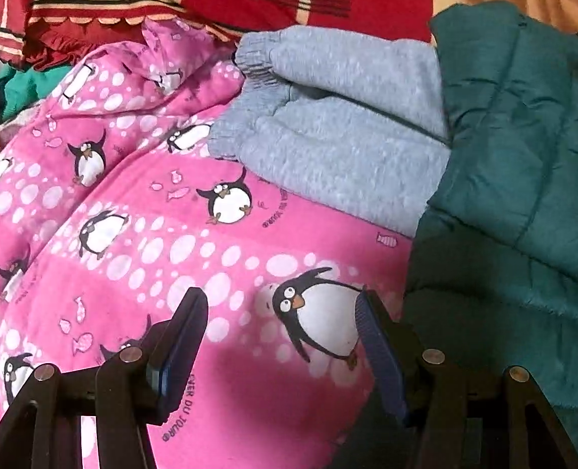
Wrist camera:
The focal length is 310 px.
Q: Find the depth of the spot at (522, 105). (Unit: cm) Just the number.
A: 15
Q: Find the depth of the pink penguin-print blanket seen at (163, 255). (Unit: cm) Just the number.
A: 20
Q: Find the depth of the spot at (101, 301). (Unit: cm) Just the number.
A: 18
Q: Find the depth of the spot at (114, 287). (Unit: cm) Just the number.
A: 19
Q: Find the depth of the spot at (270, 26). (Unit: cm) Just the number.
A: 28
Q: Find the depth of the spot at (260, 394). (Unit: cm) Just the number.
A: 13
